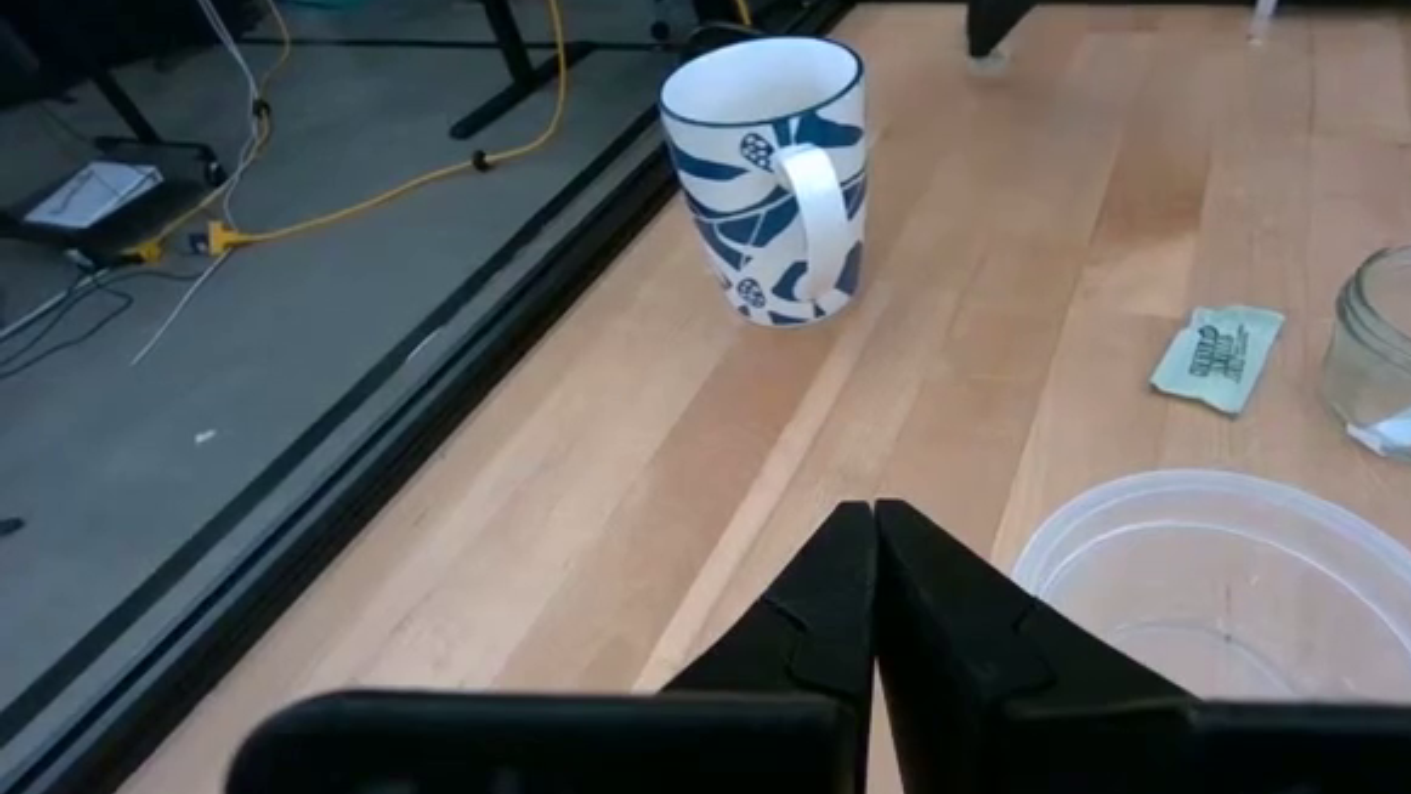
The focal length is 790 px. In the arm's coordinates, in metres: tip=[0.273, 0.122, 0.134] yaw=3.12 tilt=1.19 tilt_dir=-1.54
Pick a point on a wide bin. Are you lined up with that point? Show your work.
Wide bin: at (1264, 591)
Spot straight below the gripper: below the picture
Gap right in the picture ~ 0.114 m
Gap up in the picture ~ 0.063 m
Picture right, in the arm's axes = (cos(yaw), sin(yaw)) = (cos(3.12), sin(3.12)) = (-1.000, 0.022)
Picture up, in the arm's axes = (-sin(yaw), cos(yaw)) = (-0.022, -1.000)
Move = gap right * picture right + gap up * picture up = 0.114 * (-1.000, 0.022) + 0.063 * (-0.022, -1.000) = (-0.115, -0.060) m
New position = tip + move = (0.273, 0.122) + (-0.115, -0.060) = (0.158, 0.062) m
Length of the move = sqrt((-0.115)**2 + (-0.060)**2) = 0.130 m
Lined up (within 0.02 m)? 0.130 >= 0.02, so no
